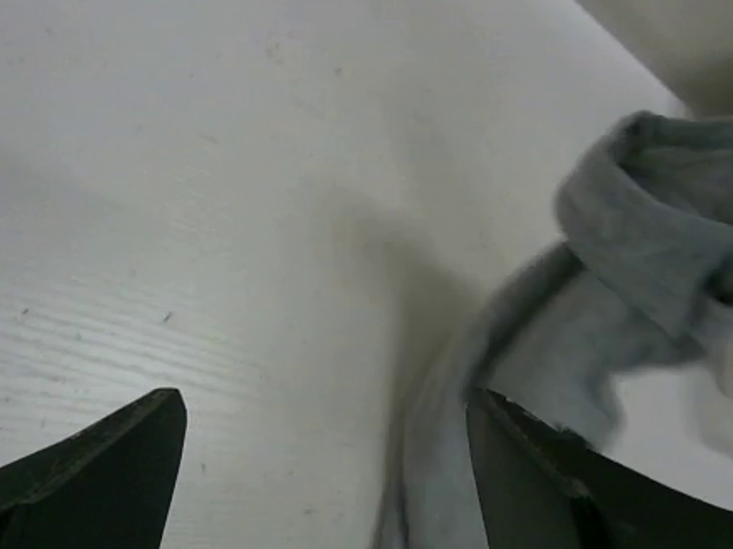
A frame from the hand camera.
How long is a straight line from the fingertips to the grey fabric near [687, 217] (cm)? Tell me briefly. 19.2cm, roughly.
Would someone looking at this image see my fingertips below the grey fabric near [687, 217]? Yes.
